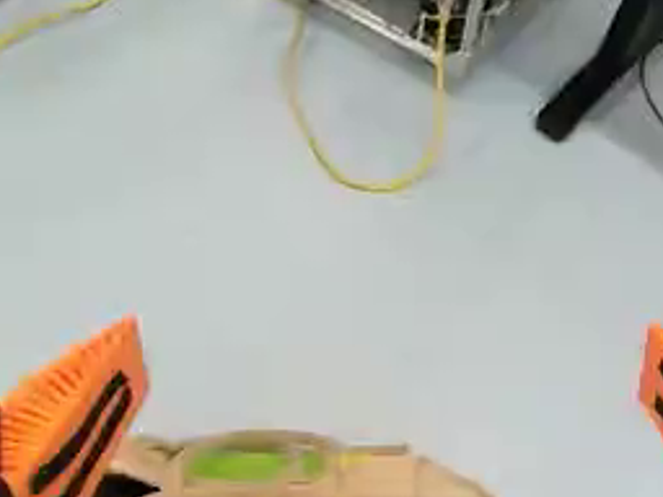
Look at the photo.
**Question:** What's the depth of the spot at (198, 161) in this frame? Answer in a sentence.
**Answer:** The spot at (198, 161) appears at a camera distance of 1117 millimetres.

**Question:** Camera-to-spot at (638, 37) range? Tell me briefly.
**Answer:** The scene depth at the spot at (638, 37) is 1069 millimetres.

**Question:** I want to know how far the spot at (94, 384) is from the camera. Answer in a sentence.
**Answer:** The distance between the lens and the spot at (94, 384) is 156 millimetres.

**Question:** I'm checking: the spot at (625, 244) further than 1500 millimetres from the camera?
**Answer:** Nope

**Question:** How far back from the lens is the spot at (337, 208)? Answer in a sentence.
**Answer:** The range from the camera to the spot at (337, 208) is 1061 millimetres.

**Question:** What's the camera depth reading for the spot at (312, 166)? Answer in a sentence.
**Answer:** The camera sees the spot at (312, 166) at a depth of 1103 millimetres.

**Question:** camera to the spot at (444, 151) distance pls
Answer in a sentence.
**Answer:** The spot at (444, 151) has a depth from the camera of 1111 millimetres.

